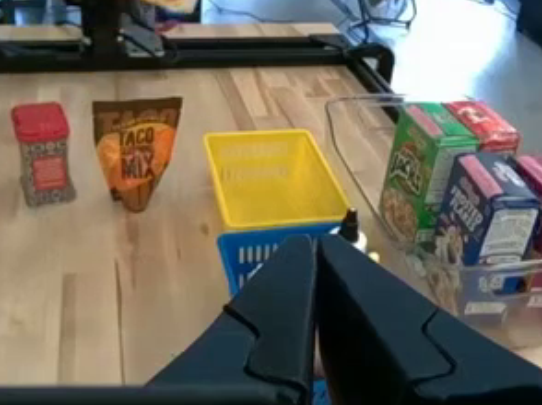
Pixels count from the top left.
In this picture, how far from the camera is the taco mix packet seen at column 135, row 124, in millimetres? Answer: The taco mix packet seen at column 135, row 124 has a depth from the camera of 546 millimetres.
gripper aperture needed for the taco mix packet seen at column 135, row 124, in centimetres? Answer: The true width of the taco mix packet seen at column 135, row 124 is 7 centimetres.
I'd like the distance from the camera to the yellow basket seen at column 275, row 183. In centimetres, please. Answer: The yellow basket seen at column 275, row 183 lies at roughly 63 centimetres from the camera.
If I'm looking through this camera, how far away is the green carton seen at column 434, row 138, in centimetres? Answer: The green carton seen at column 434, row 138 sits 50 centimetres from the camera.
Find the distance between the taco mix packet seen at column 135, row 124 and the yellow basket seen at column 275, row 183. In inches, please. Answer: Straight-line distance, the taco mix packet seen at column 135, row 124 to the yellow basket seen at column 275, row 183: 6 inches.
